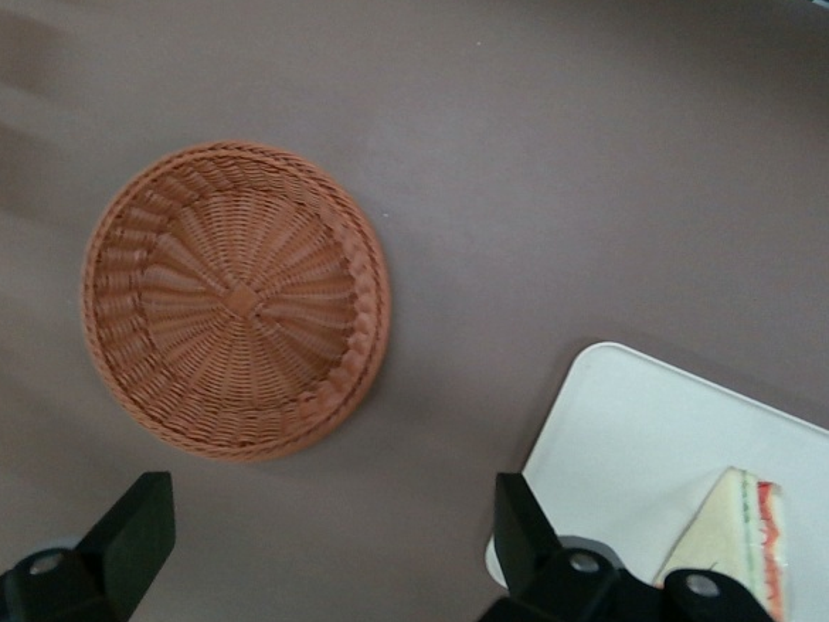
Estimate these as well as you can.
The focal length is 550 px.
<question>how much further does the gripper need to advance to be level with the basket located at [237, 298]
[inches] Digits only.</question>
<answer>15.1</answer>
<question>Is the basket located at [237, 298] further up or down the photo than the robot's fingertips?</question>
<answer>up</answer>
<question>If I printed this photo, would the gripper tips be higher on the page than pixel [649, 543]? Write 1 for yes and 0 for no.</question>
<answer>1</answer>
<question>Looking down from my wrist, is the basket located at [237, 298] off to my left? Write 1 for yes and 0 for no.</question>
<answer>1</answer>
